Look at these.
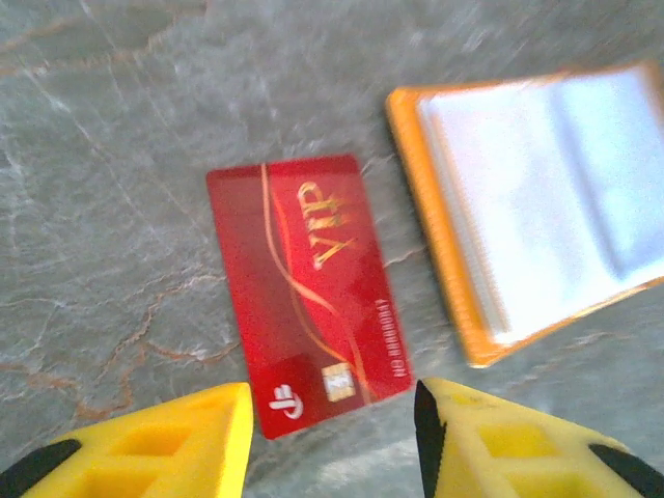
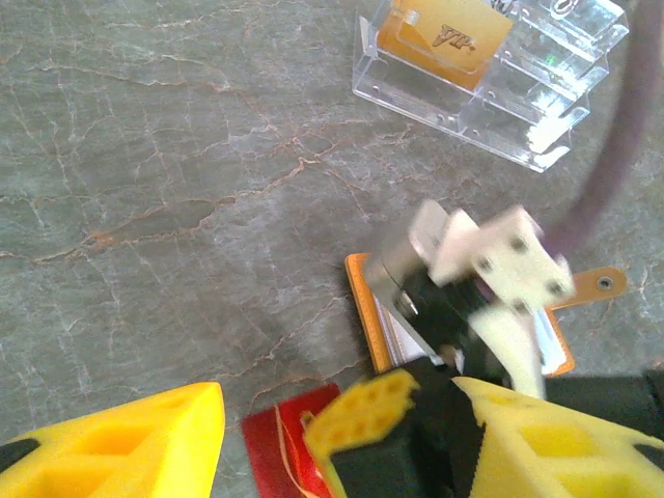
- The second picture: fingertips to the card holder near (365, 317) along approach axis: 118 millimeters.
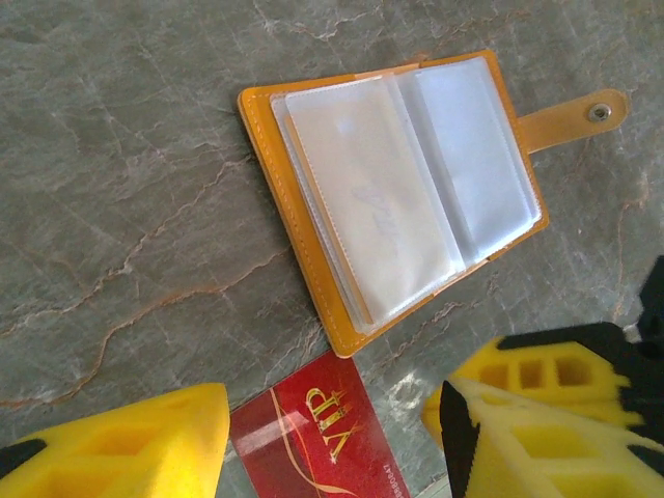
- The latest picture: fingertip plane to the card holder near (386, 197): 94 millimeters.
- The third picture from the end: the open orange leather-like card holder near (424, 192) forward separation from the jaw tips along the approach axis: 72 millimeters.
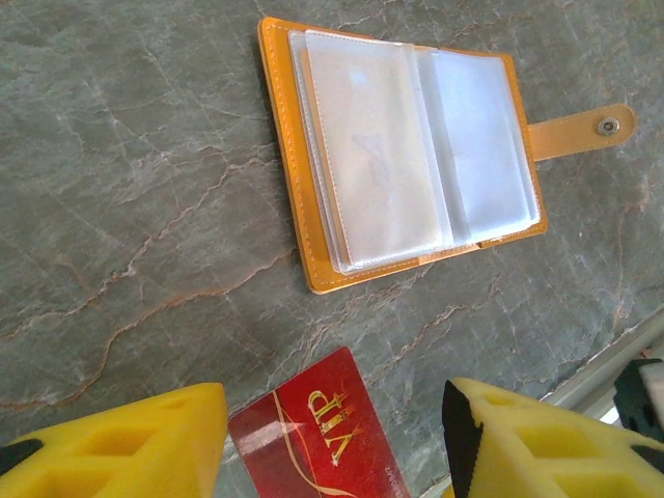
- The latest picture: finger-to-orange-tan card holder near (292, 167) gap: 87 millimeters.
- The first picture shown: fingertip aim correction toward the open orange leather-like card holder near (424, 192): 32 millimeters right; 27 millimeters up.
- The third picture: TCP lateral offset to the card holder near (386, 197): 22 millimeters right.
